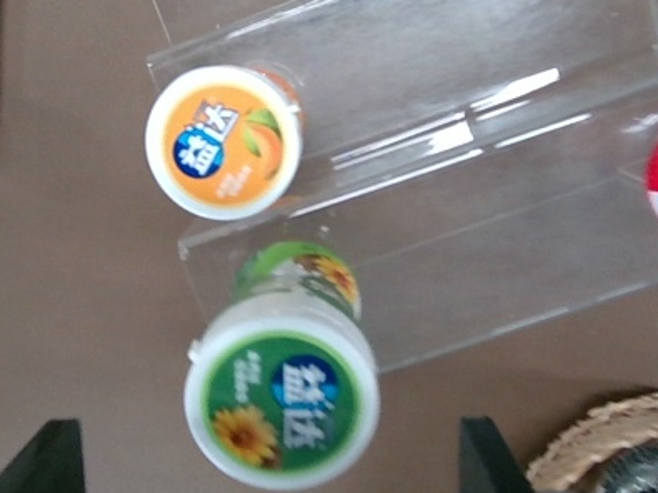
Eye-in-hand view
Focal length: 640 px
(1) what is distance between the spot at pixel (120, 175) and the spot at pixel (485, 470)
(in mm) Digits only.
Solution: 335
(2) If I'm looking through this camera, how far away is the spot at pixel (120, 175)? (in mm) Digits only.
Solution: 400
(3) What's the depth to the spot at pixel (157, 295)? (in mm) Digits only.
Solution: 421
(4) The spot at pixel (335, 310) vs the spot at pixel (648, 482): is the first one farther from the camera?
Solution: No
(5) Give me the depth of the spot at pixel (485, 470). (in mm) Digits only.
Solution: 117
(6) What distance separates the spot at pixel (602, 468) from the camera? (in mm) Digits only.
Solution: 388
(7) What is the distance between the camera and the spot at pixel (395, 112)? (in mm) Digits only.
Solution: 386
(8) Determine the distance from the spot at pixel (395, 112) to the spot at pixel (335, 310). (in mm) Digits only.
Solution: 218
